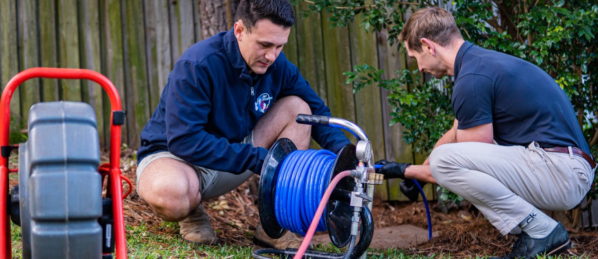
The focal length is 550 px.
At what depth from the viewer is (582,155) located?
9.53ft

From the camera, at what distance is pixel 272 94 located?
3345 mm

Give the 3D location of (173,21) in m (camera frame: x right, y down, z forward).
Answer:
(-1.23, -1.06, 5.42)

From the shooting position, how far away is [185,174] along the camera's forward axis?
2.93 metres

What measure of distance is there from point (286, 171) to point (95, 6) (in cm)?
399

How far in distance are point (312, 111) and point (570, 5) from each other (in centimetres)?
181

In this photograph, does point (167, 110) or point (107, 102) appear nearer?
point (167, 110)

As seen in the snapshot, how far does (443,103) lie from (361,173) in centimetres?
150

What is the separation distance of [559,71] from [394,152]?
5.24 ft

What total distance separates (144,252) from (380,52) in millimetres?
2630

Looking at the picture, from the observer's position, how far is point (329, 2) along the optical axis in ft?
12.7

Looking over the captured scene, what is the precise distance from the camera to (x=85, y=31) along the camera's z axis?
5.84 metres

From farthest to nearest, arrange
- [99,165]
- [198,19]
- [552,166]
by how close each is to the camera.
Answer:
[198,19], [552,166], [99,165]

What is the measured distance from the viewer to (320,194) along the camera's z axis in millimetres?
2576

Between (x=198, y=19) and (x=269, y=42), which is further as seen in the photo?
(x=198, y=19)

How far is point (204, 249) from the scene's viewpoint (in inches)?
119

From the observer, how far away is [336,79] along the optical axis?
4791mm

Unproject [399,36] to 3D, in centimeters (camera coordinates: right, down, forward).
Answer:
(61, -56, 332)

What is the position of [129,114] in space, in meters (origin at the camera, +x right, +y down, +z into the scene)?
(-1.75, -0.15, 5.72)

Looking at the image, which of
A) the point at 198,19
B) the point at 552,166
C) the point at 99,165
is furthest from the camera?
the point at 198,19

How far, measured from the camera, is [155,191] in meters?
2.84

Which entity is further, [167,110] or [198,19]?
[198,19]

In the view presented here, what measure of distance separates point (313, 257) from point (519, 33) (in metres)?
2.12
